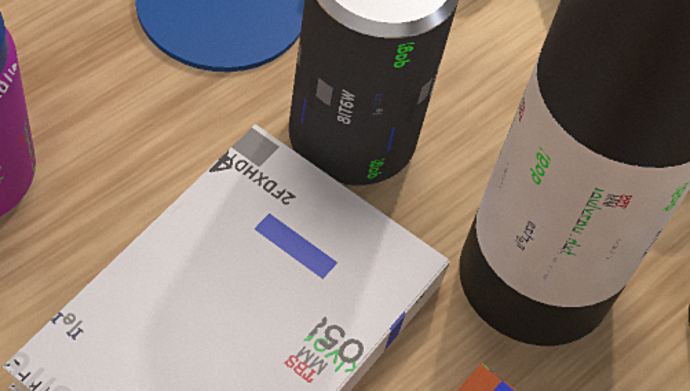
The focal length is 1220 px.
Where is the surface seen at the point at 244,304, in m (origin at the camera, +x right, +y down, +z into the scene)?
(-0.045, 0.049, 0.541)

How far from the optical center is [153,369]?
20.44 inches

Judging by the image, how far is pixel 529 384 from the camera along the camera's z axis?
56.2 centimetres

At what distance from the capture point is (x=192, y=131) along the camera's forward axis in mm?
617

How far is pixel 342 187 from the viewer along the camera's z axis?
58.1cm

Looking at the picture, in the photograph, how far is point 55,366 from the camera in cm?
51.5

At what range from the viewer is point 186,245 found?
55.4cm

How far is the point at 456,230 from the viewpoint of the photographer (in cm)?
60.3

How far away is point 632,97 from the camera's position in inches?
16.53

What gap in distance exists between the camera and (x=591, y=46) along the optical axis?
0.422m

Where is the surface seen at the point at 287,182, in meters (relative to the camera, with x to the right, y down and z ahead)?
(-0.028, -0.006, 0.579)

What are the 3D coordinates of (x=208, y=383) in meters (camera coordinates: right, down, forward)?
(-0.059, 0.081, 0.519)

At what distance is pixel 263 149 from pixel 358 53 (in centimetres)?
8.9
